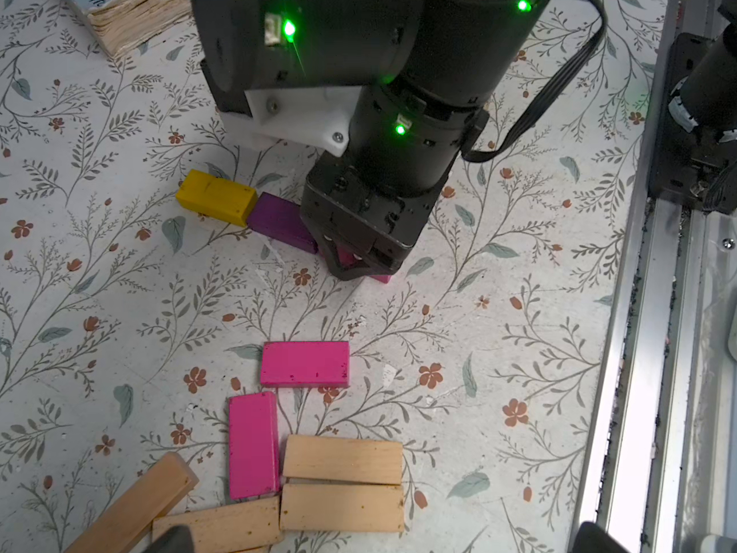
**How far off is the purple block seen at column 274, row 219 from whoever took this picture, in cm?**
30.4 cm

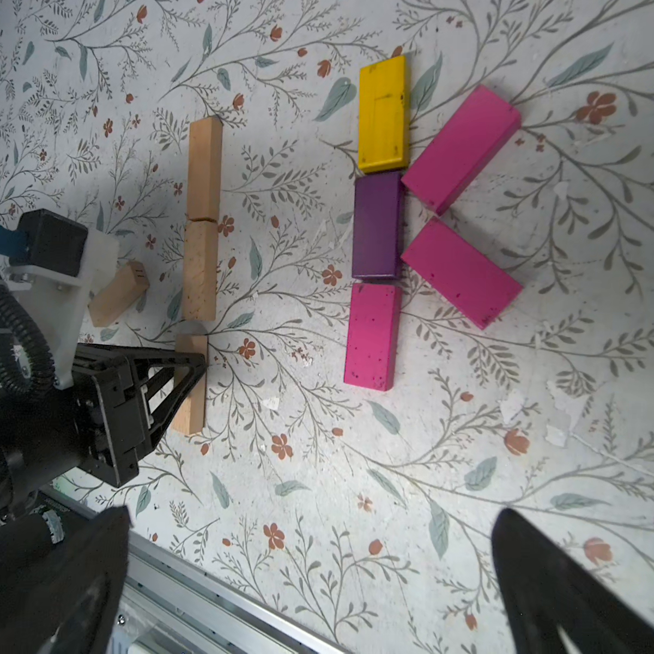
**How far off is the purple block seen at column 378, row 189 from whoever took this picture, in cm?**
22.5 cm

